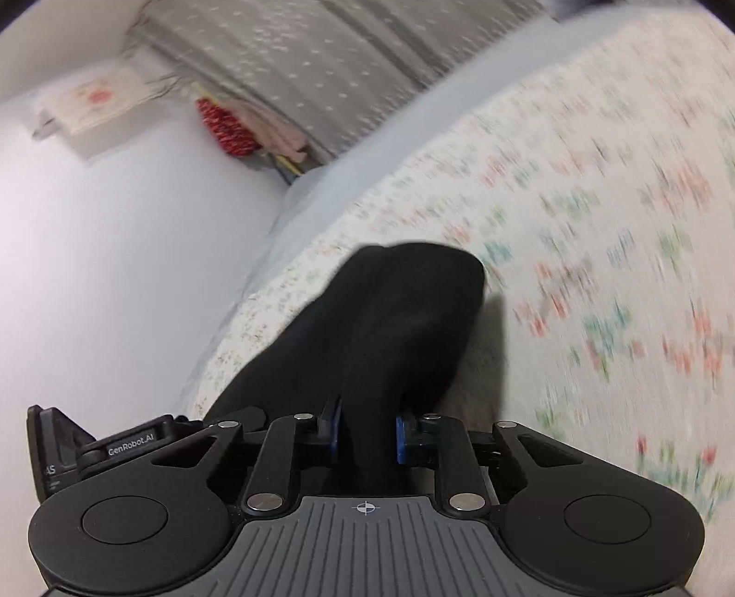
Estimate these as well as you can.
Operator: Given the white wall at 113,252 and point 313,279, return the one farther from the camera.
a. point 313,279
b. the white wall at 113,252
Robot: b. the white wall at 113,252
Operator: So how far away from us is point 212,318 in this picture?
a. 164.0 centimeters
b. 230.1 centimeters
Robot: a. 164.0 centimeters
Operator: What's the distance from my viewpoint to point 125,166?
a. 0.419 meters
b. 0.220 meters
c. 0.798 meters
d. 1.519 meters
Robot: d. 1.519 meters
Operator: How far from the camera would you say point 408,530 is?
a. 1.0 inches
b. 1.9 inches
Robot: b. 1.9 inches
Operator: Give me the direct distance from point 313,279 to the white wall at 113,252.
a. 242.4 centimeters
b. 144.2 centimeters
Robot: b. 144.2 centimeters
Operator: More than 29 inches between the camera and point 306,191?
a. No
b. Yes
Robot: b. Yes
